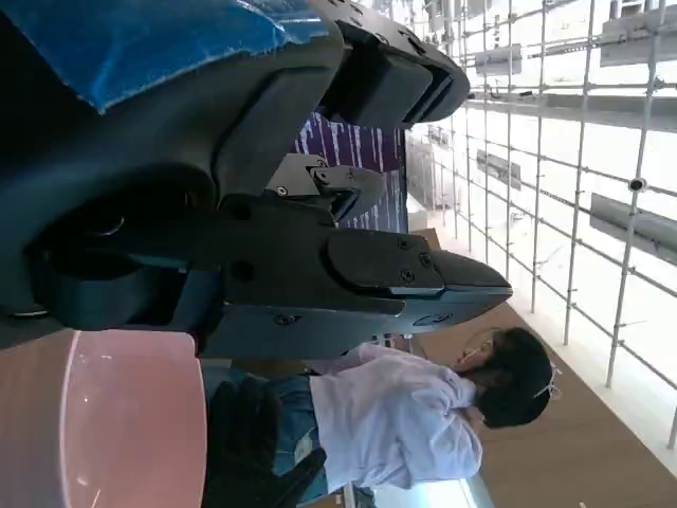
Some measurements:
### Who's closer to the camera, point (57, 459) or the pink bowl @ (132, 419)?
The closer one is point (57, 459).

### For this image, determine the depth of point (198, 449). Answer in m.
0.367 m or so.

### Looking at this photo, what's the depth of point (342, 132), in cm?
Close to 124.8 cm.

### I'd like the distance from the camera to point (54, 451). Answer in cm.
Approximately 18.5 cm.

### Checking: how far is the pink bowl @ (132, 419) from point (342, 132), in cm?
105.0 cm or so.

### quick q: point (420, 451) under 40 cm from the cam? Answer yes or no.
No.

